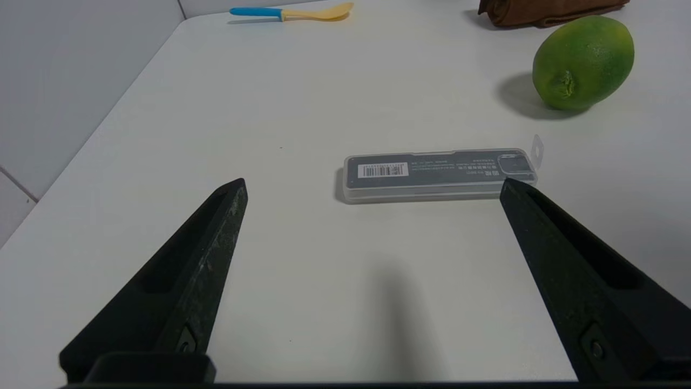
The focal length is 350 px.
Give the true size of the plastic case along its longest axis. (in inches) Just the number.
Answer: 4.8
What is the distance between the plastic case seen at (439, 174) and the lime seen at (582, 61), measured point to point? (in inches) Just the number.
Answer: 5.3
